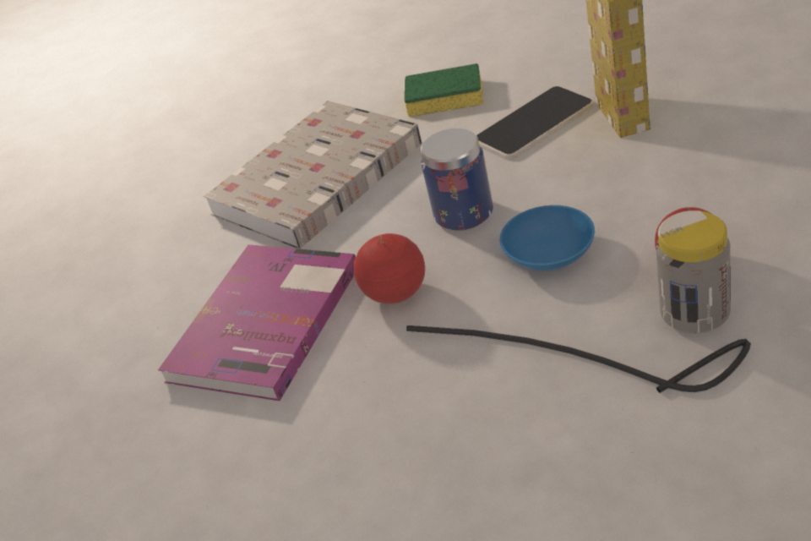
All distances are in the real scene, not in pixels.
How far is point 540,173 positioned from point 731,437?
1.532 ft

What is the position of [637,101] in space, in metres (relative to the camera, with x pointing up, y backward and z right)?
(0.210, -1.253, 0.287)

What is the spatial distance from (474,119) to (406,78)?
13.4cm

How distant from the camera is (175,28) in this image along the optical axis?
183.3cm

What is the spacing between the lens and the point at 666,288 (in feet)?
3.21

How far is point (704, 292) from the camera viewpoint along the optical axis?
0.96 m

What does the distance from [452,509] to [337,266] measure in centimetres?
36.4

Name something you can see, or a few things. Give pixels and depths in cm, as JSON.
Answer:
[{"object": "sponge", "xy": [443, 90], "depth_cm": 140.9}, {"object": "phone", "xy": [533, 122], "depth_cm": 133.7}]

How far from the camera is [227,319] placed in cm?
113.6

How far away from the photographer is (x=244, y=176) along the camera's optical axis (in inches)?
52.72

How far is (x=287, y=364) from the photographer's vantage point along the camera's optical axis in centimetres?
105.9

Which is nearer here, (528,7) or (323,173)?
(323,173)

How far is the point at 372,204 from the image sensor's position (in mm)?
1285

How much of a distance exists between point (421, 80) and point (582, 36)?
0.26 metres

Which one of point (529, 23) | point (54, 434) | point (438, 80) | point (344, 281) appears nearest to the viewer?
point (54, 434)

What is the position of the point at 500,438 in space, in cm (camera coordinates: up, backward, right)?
(-15.7, -95.1, 8.9)

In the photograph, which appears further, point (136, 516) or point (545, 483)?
point (136, 516)

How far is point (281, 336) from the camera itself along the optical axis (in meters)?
1.09
